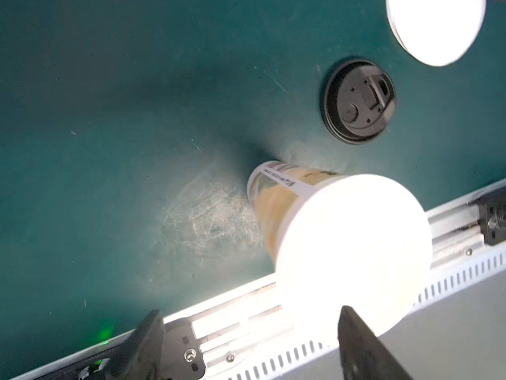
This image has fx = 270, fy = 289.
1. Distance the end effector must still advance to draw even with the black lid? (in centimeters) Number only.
23.0
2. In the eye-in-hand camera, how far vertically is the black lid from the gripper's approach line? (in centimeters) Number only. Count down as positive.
-0.7
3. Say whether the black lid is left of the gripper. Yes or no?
No
